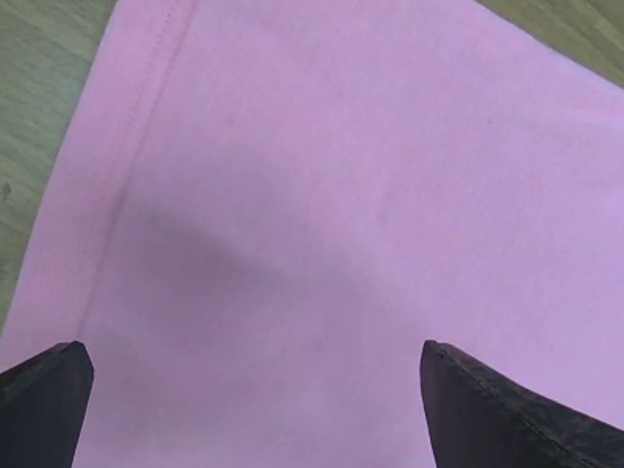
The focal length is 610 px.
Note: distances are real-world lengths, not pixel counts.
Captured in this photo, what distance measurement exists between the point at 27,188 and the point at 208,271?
0.203ft

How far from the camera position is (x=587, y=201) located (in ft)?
0.763

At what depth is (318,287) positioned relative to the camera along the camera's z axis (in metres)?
0.209

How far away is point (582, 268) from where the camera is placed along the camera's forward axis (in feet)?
0.766

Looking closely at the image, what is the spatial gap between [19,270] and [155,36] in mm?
84

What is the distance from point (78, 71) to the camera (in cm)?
18.9

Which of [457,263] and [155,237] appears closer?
[155,237]

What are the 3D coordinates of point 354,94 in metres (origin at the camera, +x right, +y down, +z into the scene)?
(0.014, -0.046, 0.210)

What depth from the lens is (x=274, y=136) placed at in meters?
0.204

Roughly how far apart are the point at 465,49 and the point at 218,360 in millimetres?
136

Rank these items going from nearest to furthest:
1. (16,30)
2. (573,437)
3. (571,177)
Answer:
(573,437) < (16,30) < (571,177)

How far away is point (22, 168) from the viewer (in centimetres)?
18.6

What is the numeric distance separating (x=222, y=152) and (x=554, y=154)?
120 mm

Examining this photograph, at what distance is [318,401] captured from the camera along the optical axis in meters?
0.211

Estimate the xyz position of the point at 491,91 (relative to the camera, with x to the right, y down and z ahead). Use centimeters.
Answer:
(6.2, -4.9, 22.2)

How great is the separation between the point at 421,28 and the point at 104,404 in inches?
6.47

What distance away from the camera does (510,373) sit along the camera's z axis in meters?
0.228

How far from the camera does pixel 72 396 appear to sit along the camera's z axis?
13.5 cm

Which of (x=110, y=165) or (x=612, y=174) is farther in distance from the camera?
(x=612, y=174)

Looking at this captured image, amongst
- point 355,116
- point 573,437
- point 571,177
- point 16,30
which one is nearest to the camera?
point 573,437

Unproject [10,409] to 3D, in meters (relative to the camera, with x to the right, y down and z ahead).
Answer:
(-0.053, 0.031, 0.103)

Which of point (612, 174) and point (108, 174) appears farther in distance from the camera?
point (612, 174)

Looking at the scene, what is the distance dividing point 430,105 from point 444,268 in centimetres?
5.6
